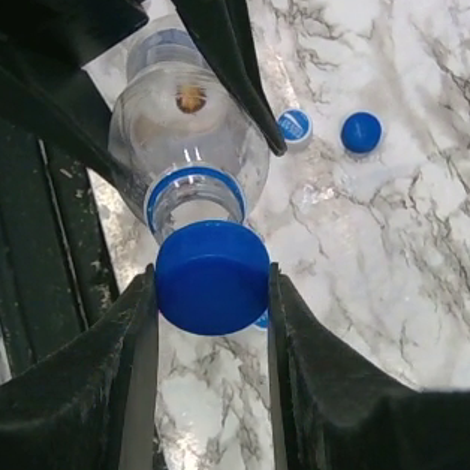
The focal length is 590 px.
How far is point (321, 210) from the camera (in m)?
0.451
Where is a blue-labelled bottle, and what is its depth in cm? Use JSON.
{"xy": [195, 156], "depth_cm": 19.2}
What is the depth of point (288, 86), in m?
0.472
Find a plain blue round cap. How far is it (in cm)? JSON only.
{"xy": [214, 261], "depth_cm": 13.8}
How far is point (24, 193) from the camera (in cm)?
47.6
